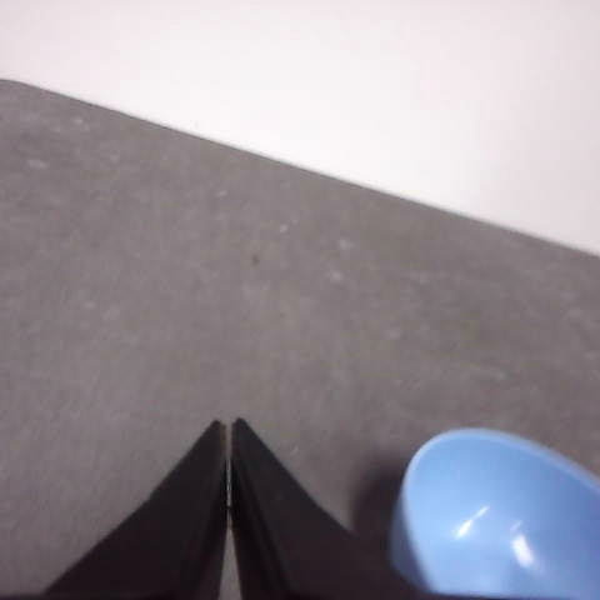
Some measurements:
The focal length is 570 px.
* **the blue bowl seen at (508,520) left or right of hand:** right
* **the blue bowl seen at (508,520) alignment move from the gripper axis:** right by 0.14 meters and down by 0.14 meters
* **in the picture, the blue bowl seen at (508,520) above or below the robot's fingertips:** below
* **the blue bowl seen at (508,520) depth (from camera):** 0.29 meters
